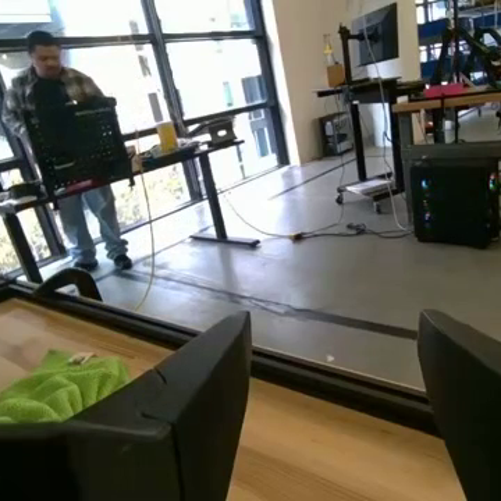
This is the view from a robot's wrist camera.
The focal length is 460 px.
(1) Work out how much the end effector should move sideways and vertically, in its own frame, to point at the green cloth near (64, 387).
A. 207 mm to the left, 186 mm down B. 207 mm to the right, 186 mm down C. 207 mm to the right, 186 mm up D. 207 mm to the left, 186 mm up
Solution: A. 207 mm to the left, 186 mm down
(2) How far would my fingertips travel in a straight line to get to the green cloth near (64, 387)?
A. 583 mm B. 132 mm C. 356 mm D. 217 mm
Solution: C. 356 mm
